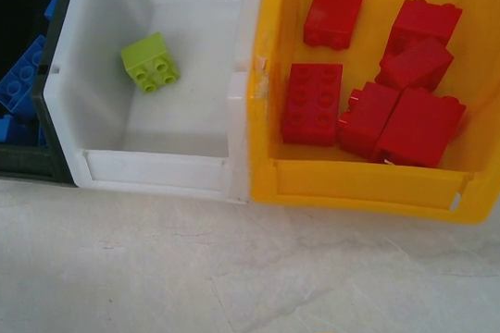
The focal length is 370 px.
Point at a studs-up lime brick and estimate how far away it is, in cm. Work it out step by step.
Position in the image: (149, 64)
Edge pixels: (139, 42), (160, 87)
Apparent size = √((160 - 139)² + (87 - 42)²) = 50 px
True size ≈ 3.5 cm
Depth = focal length · true size / apparent size = 370 · 3.5 / 50 = 25.9 cm
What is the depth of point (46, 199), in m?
0.290
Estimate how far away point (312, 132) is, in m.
0.223
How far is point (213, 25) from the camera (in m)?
0.283
